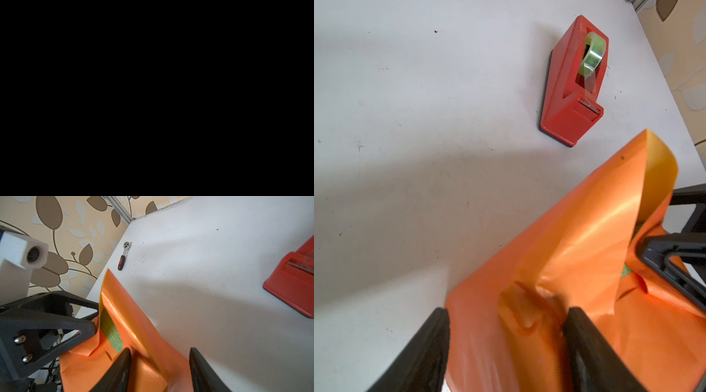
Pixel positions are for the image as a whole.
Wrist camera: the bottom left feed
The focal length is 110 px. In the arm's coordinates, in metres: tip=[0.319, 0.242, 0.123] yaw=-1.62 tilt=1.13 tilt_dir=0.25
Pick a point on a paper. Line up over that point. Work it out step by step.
Paper: pixel (135, 330)
Where the gripper would land: (159, 354)
Gap right in the picture ≈ -0.007 m
Gap up in the picture ≈ 0.015 m
Picture right, in the arm's axes = (cos(yaw), sin(yaw)) = (cos(-1.62), sin(-1.62)) = (-0.049, -0.999)
Picture up, in the arm's axes = (-sin(yaw), cos(yaw)) = (0.999, -0.049)
Move = gap right · picture right + gap up · picture up = -0.007 · (-0.049, -0.999) + 0.015 · (0.999, -0.049) = (0.015, 0.006) m
Goal = tip + move = (0.319, 0.242) + (0.015, 0.006) = (0.334, 0.248) m
Length of the move = √(0.015² + 0.006²) = 0.016 m
Lined up already (within 0.02 m)? 0.016 < 0.02, so yes
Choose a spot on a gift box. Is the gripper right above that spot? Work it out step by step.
Gift box: pixel (112, 331)
Where the gripper would land: (159, 354)
Gap right in the picture ≈ -0.053 m
Gap up in the picture ≈ 0.022 m
Picture right, in the arm's axes = (cos(yaw), sin(yaw)) = (cos(-1.62), sin(-1.62)) = (-0.049, -0.999)
Picture up, in the arm's axes = (-sin(yaw), cos(yaw)) = (0.999, -0.049)
Move = gap right · picture right + gap up · picture up = -0.053 · (-0.049, -0.999) + 0.022 · (0.999, -0.049) = (0.025, 0.052) m
Goal = tip + move = (0.319, 0.242) + (0.025, 0.052) = (0.344, 0.294) m
Length of the move = √(0.025² + 0.052²) = 0.058 m
Lined up (within 0.02 m)? 0.058 ≥ 0.02, so no
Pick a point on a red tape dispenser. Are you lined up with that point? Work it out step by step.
Red tape dispenser: pixel (288, 291)
Where the gripper would land: (159, 354)
Gap right in the picture ≈ 0.130 m
Gap up in the picture ≈ 0.061 m
Picture right, in the arm's axes = (cos(yaw), sin(yaw)) = (cos(-1.62), sin(-1.62)) = (-0.049, -0.999)
Picture up, in the arm's axes = (-sin(yaw), cos(yaw)) = (0.999, -0.049)
Move = gap right · picture right + gap up · picture up = 0.130 · (-0.049, -0.999) + 0.061 · (0.999, -0.049) = (0.055, -0.133) m
Goal = tip + move = (0.319, 0.242) + (0.055, -0.133) = (0.374, 0.109) m
Length of the move = √(0.055² + (-0.133)²) = 0.144 m
Lined up (within 0.02 m)? 0.144 ≥ 0.02, so no
